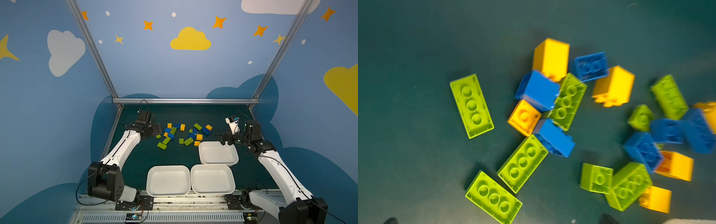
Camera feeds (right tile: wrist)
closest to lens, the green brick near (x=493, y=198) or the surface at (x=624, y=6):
green brick near (x=493, y=198)
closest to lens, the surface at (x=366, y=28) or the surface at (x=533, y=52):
surface at (x=366, y=28)
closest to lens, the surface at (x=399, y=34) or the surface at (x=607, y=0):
surface at (x=399, y=34)
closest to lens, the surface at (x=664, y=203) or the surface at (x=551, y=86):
surface at (x=551, y=86)
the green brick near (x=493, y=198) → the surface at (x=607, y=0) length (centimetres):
31.5
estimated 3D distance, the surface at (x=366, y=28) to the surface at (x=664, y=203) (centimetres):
44.9
